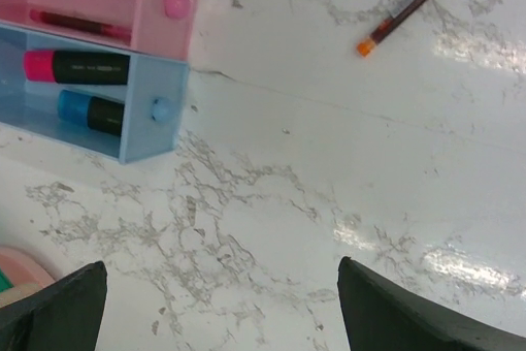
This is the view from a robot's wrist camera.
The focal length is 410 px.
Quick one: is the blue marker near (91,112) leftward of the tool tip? Yes
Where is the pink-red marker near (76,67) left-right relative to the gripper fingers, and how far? Left 12.3 cm
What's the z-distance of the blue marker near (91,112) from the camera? 34.5 cm
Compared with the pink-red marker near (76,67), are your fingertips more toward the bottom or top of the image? Bottom
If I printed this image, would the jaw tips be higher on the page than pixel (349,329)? Yes
